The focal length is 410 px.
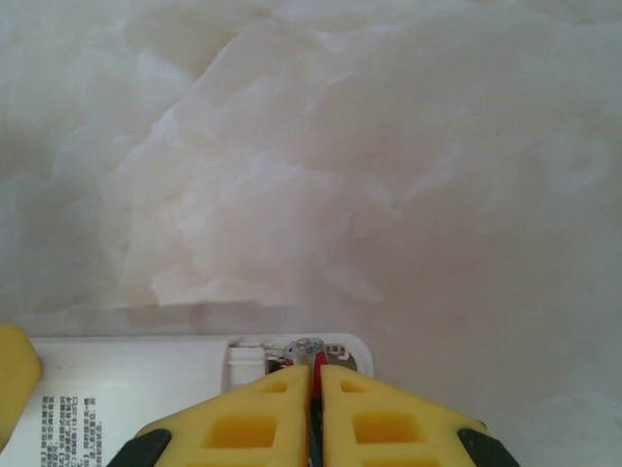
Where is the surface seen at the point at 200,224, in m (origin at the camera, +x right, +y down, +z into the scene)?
(-0.035, -0.003, 0.128)

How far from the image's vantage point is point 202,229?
0.419ft

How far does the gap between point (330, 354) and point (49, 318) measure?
0.332 ft

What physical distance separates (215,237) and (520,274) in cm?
8.6

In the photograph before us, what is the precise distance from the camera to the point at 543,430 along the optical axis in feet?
0.316

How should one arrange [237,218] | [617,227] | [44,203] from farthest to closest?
1. [44,203]
2. [237,218]
3. [617,227]

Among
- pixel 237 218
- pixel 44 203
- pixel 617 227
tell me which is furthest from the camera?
pixel 44 203

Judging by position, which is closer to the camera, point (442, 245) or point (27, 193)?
point (442, 245)

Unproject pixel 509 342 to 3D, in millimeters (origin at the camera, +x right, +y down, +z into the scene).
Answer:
(49, 27, 100)

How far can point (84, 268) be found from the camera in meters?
0.139

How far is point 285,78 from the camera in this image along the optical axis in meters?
0.125

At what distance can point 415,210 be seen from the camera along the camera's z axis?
0.110 metres

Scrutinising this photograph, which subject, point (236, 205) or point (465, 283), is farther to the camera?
point (236, 205)

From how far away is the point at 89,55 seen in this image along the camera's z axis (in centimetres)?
14.8

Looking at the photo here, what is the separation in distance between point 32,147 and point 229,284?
0.317ft

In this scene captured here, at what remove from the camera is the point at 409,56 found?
11.4 centimetres

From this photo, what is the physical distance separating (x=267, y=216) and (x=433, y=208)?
4.7cm

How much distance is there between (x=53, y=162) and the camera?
0.485 ft

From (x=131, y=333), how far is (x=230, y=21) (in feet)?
0.348

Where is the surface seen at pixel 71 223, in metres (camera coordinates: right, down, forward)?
(-0.084, -0.004, 0.143)

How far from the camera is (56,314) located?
0.141 m

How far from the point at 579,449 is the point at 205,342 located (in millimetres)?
97
